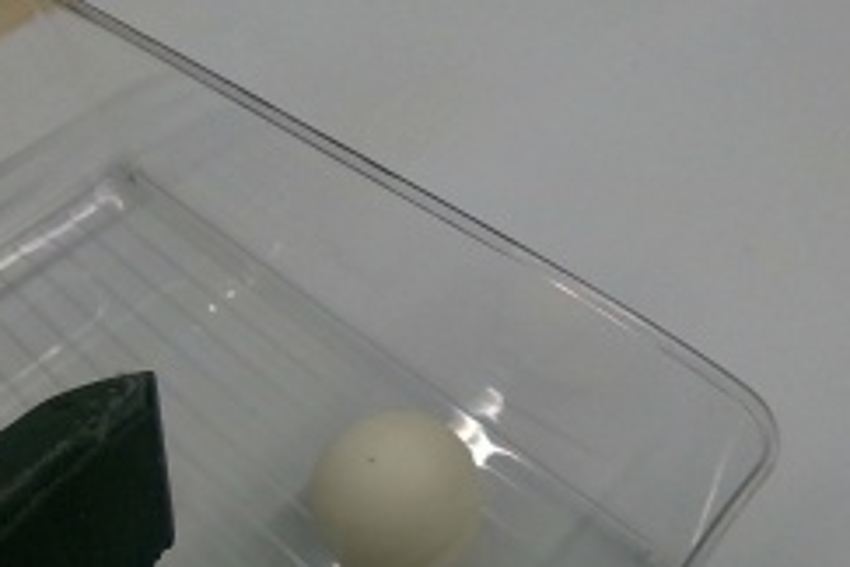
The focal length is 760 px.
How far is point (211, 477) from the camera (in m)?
0.22
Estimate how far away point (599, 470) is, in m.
0.21
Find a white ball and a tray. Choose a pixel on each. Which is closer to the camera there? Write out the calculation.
White ball: pixel (397, 491), depth ≈ 17.6 cm
Tray: pixel (43, 218), depth ≈ 28.6 cm
Depths: 17.6 < 28.6
Closer: white ball
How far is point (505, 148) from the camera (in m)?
0.29
